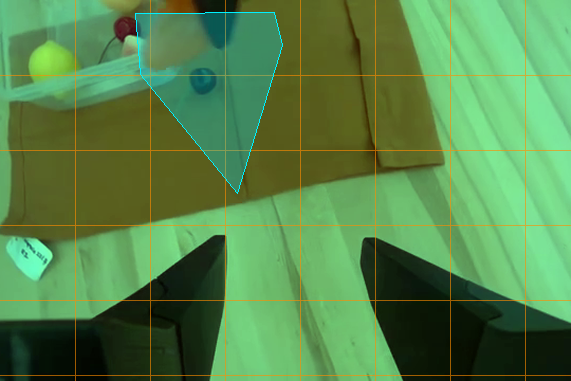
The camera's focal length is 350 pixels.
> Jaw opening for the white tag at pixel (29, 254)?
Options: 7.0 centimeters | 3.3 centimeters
3.3 centimeters
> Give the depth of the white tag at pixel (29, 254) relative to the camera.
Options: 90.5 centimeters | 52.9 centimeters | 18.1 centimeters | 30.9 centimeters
30.9 centimeters
